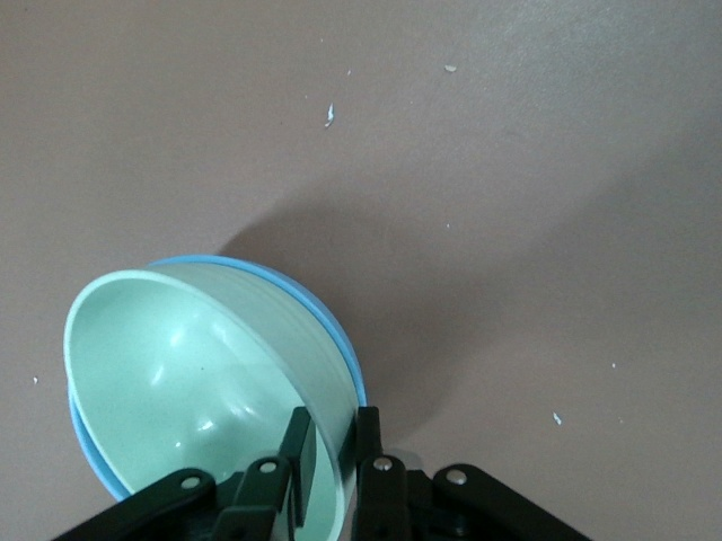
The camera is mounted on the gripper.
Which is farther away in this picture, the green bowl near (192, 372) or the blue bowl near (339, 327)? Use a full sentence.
Between the green bowl near (192, 372) and the blue bowl near (339, 327), the object deeper in the scene is the green bowl.
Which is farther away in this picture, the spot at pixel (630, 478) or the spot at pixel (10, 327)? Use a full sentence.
Between the spot at pixel (630, 478) and the spot at pixel (10, 327), the object deeper in the scene is the spot at pixel (10, 327).
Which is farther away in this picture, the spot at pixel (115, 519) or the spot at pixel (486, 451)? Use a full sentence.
Between the spot at pixel (115, 519) and the spot at pixel (486, 451), the object deeper in the scene is the spot at pixel (486, 451).
